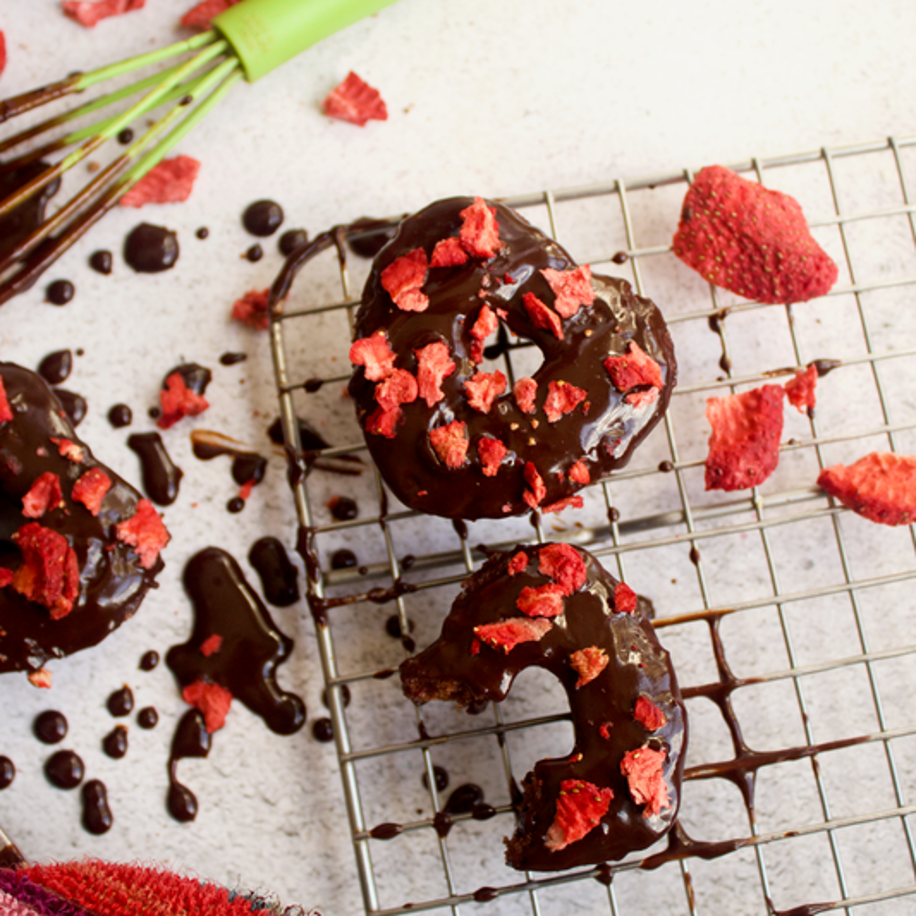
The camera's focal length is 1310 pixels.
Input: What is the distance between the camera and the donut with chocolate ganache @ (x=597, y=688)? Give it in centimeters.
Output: 28.7 cm
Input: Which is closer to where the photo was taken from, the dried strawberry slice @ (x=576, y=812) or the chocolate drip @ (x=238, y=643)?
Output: The dried strawberry slice
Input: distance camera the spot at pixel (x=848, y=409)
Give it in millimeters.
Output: 334 mm
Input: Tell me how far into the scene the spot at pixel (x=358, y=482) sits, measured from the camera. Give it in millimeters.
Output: 330 mm
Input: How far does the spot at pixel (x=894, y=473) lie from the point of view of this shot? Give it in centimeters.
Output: 31.8 cm
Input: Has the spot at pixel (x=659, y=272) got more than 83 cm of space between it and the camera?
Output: No
